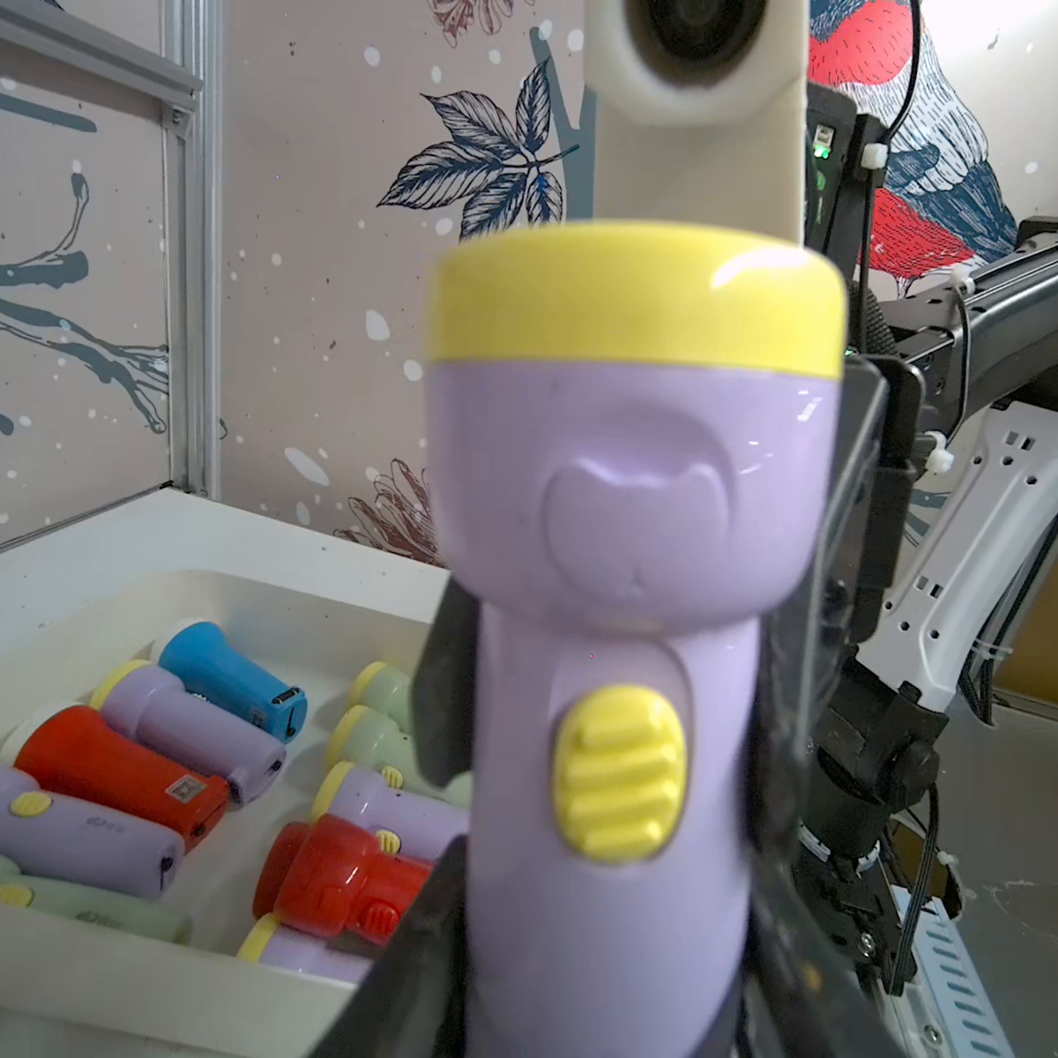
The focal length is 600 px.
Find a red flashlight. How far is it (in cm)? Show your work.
Location: (63, 747)
Edges: (21, 723), (212, 826)
Size in pixels = sqrt((212 - 21)**2 + (826 - 723)**2) = 217 px
Actual size ~ 12.1 cm
Depth = focal length * actual size / size in pixels = 600 * 12.1 / 217 = 33.5 cm
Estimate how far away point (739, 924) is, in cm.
6.7
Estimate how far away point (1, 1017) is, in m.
0.264
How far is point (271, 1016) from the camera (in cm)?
24.0
